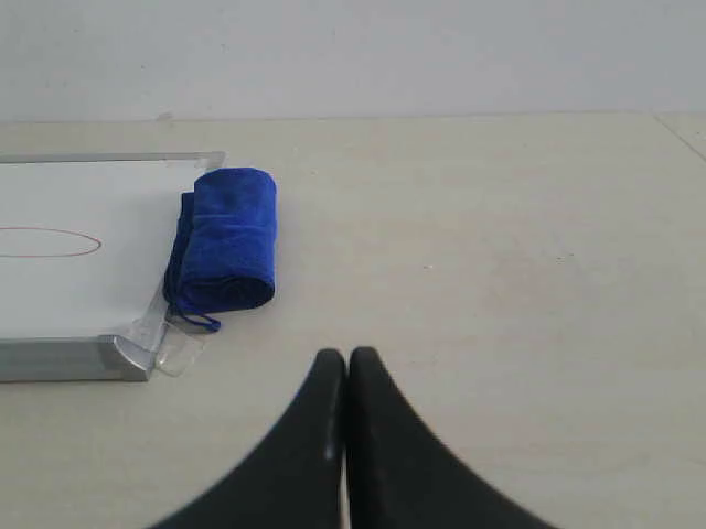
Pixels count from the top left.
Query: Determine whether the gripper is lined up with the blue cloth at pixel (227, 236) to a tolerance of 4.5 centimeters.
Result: No.
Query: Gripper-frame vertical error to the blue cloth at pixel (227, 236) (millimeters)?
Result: It's 64 millimeters down.
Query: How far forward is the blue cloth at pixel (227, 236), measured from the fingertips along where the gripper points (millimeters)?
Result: 277 millimeters or so.
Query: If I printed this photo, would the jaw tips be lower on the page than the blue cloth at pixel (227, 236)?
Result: Yes.
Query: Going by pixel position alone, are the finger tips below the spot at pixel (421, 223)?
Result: Yes.
